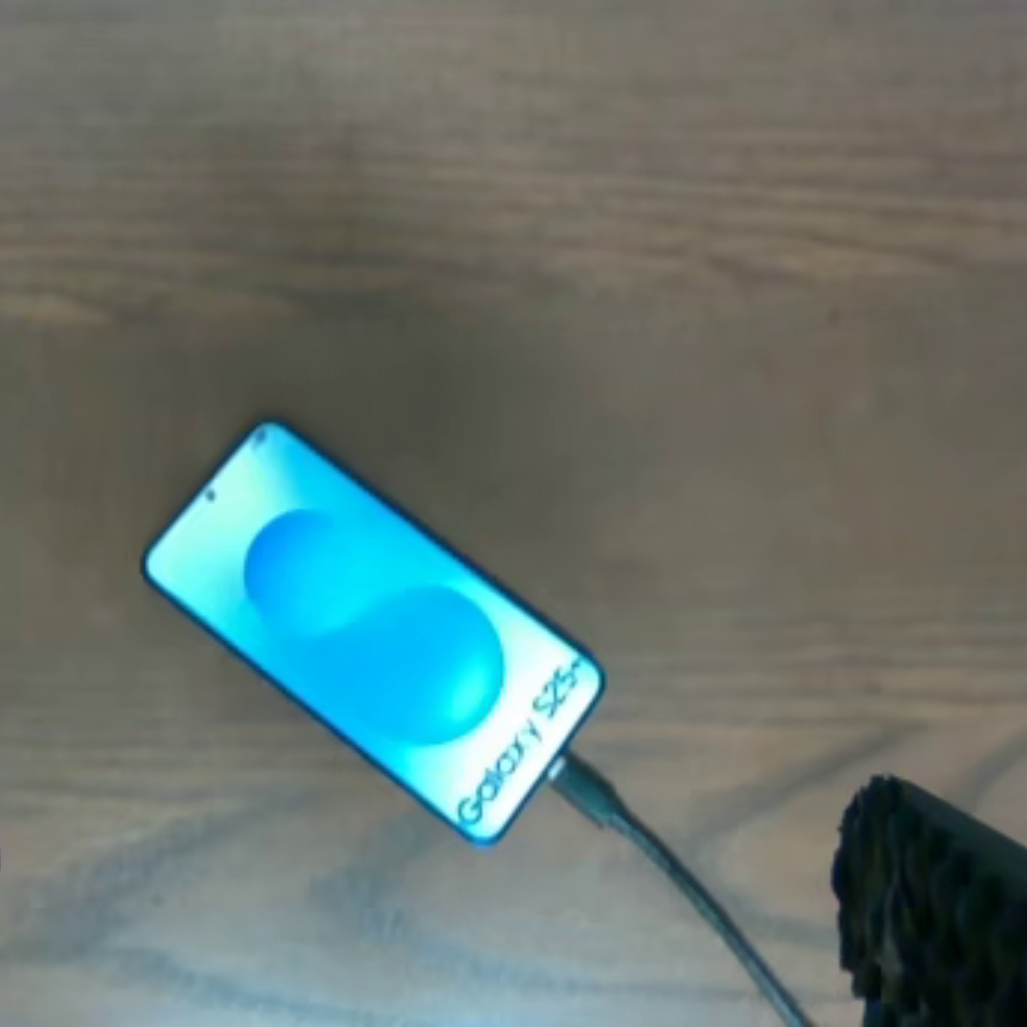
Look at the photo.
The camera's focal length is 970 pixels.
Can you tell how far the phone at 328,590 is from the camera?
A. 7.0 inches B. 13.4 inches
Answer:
B
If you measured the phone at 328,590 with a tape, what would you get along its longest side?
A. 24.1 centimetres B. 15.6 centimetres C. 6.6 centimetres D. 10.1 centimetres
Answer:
B
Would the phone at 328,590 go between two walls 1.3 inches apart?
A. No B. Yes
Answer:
A
